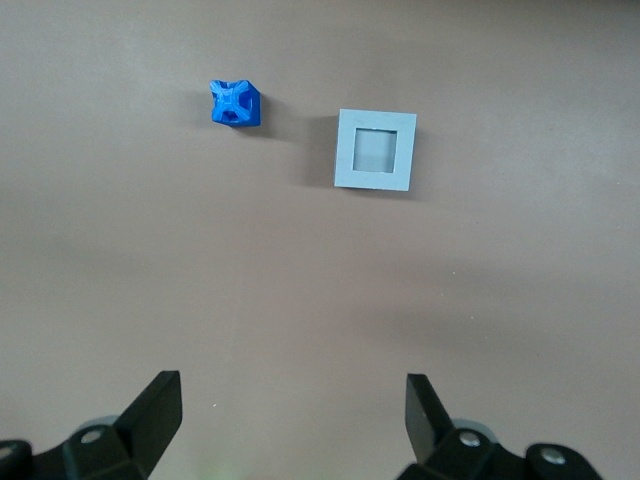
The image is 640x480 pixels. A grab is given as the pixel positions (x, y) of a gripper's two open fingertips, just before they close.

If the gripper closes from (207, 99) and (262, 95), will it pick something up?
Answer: Yes

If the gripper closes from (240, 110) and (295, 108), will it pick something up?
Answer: No

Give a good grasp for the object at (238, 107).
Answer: [[205, 98], [262, 102]]

